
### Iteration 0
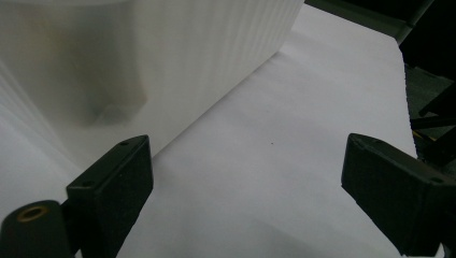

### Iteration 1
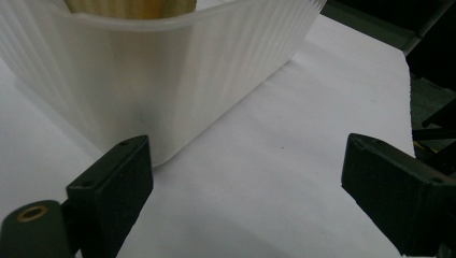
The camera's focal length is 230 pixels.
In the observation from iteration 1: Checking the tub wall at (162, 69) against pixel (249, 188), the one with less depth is the tub wall at (162, 69).
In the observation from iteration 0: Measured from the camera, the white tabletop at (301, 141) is 17 cm away.
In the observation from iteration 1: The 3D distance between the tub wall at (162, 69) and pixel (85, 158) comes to 8 cm.
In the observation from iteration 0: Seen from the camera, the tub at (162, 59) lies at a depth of 9 cm.
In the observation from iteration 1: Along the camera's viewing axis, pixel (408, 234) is 7 cm out.
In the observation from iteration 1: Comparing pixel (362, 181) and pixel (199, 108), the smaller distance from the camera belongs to pixel (362, 181).
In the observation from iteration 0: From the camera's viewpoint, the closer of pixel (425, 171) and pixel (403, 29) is pixel (425, 171).
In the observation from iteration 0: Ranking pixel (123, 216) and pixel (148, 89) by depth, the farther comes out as pixel (148, 89).
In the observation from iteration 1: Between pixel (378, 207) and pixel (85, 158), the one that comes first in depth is pixel (378, 207).
